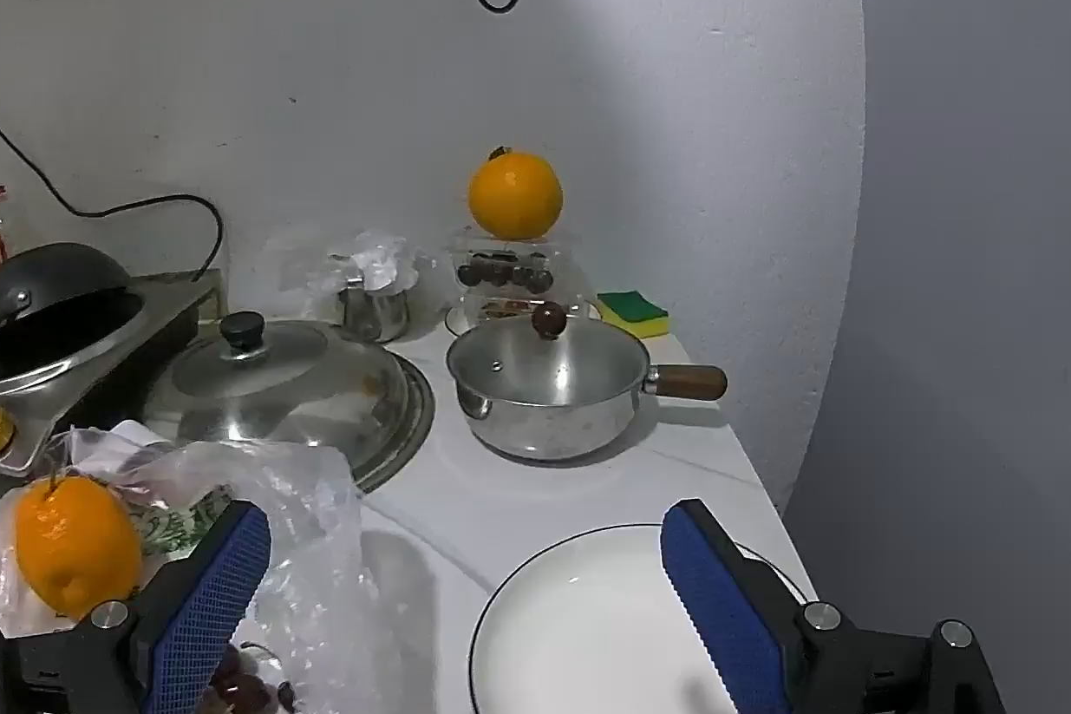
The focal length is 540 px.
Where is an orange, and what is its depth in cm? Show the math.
Position in the image: (513, 192)
Opposite edges: (469, 186), (562, 207)
Span in the image = √((562 - 469)² + (207 - 186)²) = 95 px
True span ≈ 9.2 cm
Depth = focal length × true span / span in the image = 540 × 9.2 / 95 = 52.3 cm
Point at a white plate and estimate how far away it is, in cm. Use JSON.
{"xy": [600, 697], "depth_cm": 22.2}
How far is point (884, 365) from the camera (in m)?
0.383
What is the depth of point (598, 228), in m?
0.648
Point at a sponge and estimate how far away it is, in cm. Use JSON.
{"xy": [634, 313], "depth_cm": 60.3}
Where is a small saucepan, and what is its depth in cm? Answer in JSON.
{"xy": [547, 383], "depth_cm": 45.9}
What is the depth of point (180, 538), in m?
0.332
